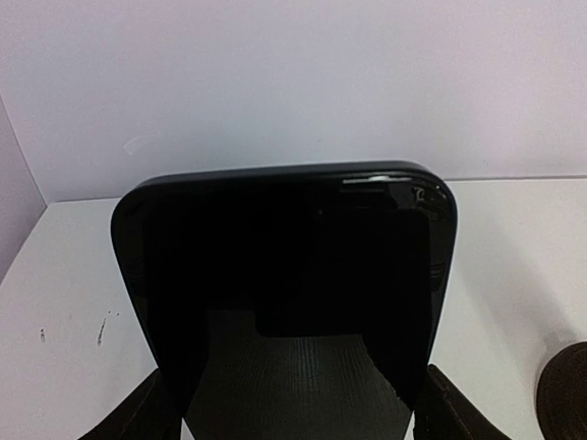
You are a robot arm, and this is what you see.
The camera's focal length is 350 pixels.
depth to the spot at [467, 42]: 0.311 metres
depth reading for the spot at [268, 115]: 0.360 metres
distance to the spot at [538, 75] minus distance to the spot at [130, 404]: 0.265 metres
